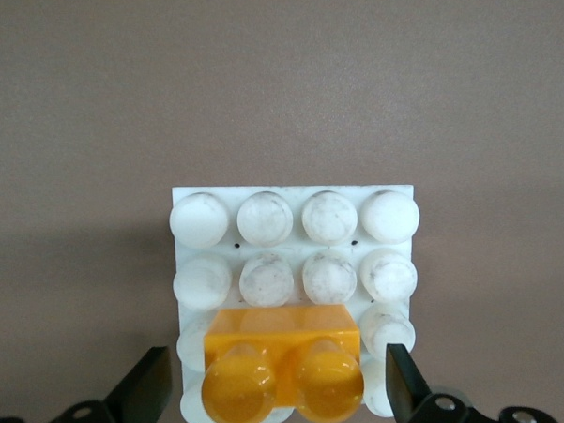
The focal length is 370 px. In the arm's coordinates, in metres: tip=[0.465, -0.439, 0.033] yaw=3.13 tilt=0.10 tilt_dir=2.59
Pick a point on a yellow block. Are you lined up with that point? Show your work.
Yellow block: at (282, 360)
Where the gripper would land: (280, 352)
Error right in the picture ≈ 0.000 m
Error up in the picture ≈ 0.004 m
Picture right, in the arm's axes = (cos(yaw), sin(yaw)) = (cos(3.13), sin(3.13)) = (-1.000, 0.012)
Picture up, in the arm's axes = (-sin(yaw), cos(yaw)) = (-0.012, -1.000)
Move = error right × picture right + error up × picture up = 0.000 × (-1.000, 0.012) + 0.004 × (-0.012, -1.000) = (0.000, -0.004) m
New position = tip + move = (0.465, -0.439) + (0.000, -0.004) = (0.465, -0.443) m
Distance to move = √(0.000² + (-0.004)²) = 0.004 m
Lined up (within 0.02 m)? 0.004 < 0.02, so yes
